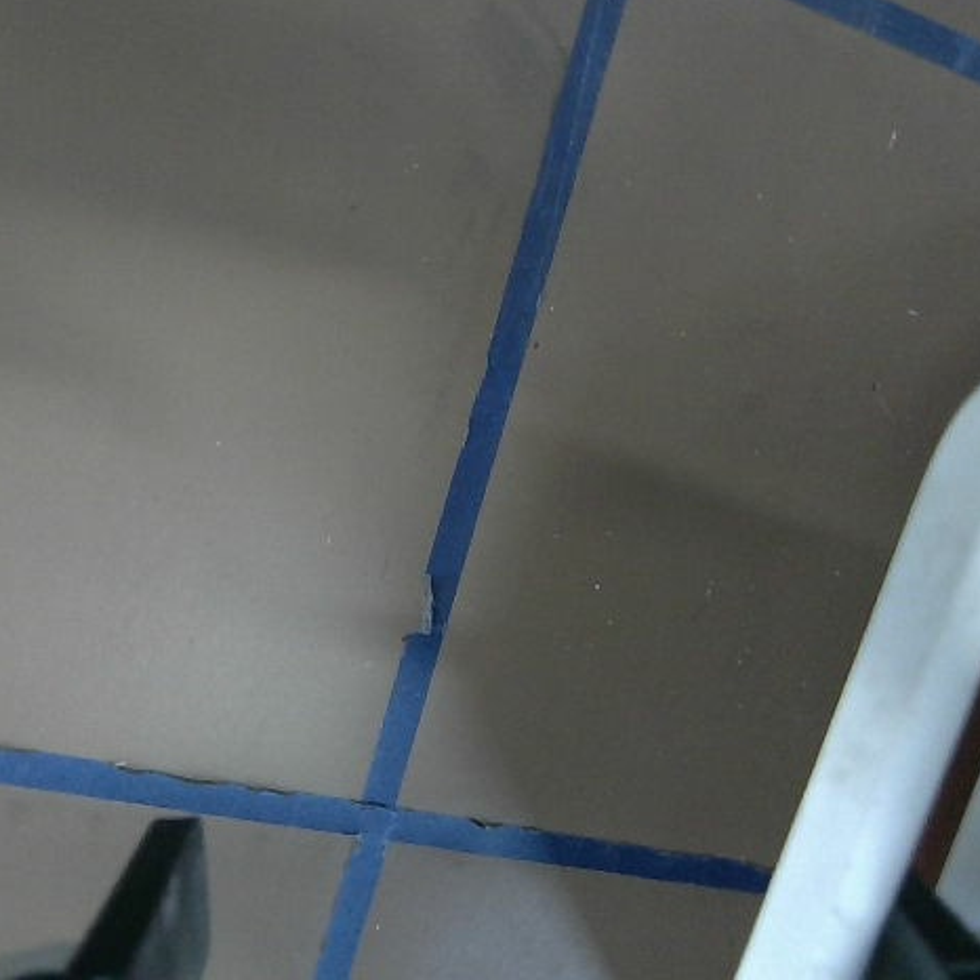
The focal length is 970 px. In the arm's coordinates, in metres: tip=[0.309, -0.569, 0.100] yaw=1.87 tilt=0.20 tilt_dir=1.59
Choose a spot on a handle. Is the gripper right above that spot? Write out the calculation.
Handle: pixel (924, 663)
Going straight down, the gripper lands at: (395, 641)
Error right in the picture: about 0.064 m
Error up in the picture: about 0.029 m, after correcting for the viewing angle (in raw pixels, the point is below the landing spot)
Picture right, in the arm's axes = (cos(yaw), sin(yaw)) = (cos(1.87), sin(1.87)) = (-0.295, 0.956)
Picture up, in the arm's axes = (-sin(yaw), cos(yaw)) = (-0.956, -0.295)
Move = error right * picture right + error up * picture up = 0.064 * (-0.295, 0.956) + 0.029 * (-0.956, -0.295) = (-0.047, 0.053) m
Target = tip + move = (0.309, -0.569) + (-0.047, 0.053) = (0.262, -0.516) m
Distance to move = sqrt((-0.047)^2 + 0.053^2) = 0.071 m
Lined up (within 0.02 m)? 0.071 >= 0.02, so no
